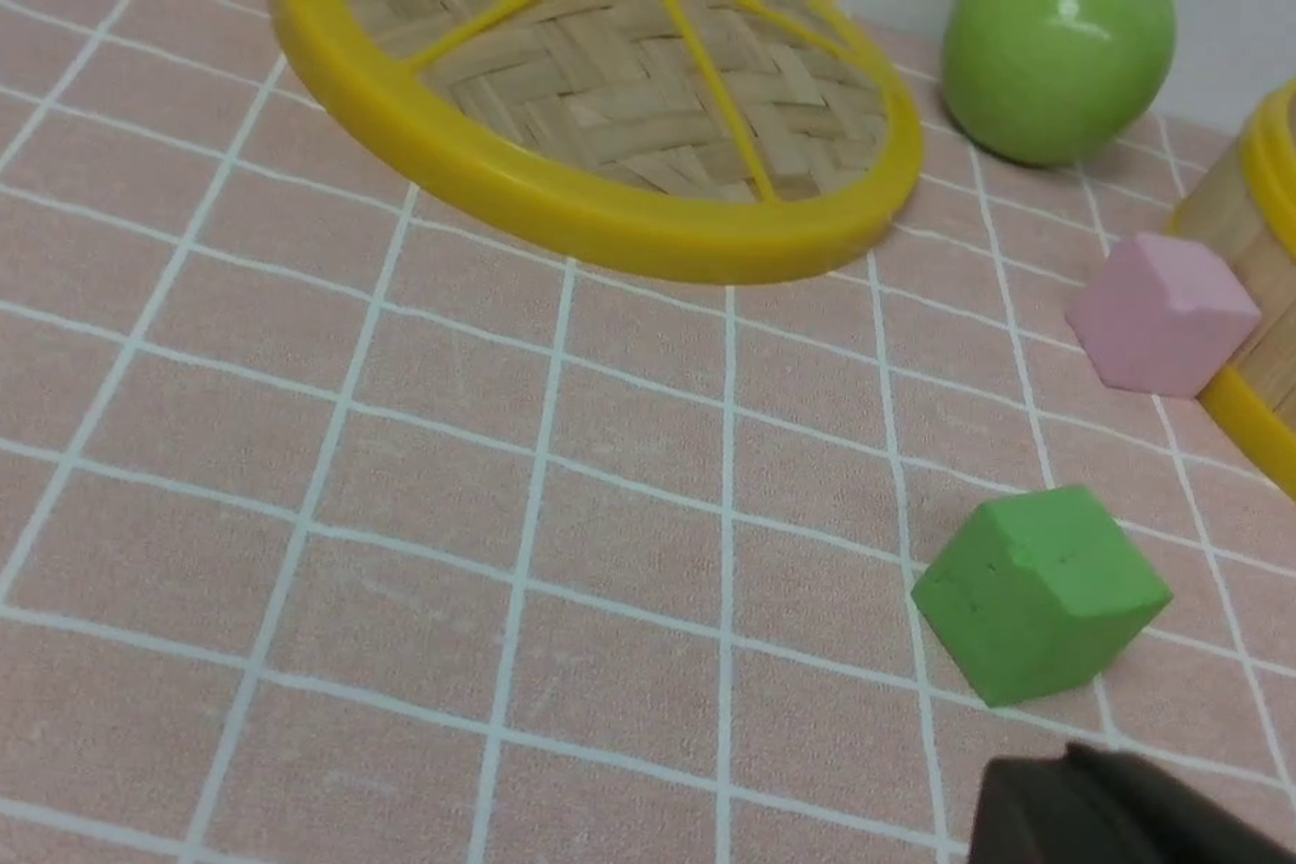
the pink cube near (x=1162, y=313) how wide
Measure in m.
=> 0.048 metres
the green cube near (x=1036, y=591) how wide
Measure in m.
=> 0.047 metres
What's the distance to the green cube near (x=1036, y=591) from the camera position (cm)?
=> 27.2 centimetres
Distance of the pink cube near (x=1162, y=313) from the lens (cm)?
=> 37.8 centimetres
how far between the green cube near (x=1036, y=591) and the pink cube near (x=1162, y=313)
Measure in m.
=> 0.151 metres
